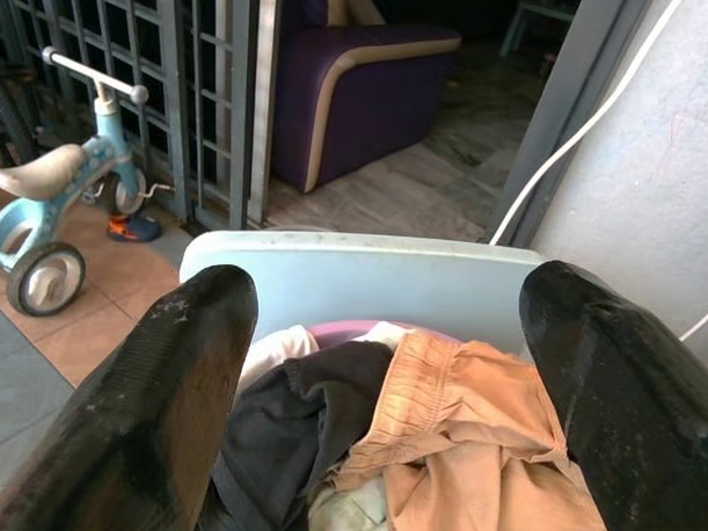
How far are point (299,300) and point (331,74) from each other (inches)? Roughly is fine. 42 inches.
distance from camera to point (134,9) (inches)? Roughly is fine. 44 inches.
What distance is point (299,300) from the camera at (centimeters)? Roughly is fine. 44 centimeters.
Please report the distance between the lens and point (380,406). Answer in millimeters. 280 millimeters.
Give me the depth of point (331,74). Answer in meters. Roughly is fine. 1.33 meters.
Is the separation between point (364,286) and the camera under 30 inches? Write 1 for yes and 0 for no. 1
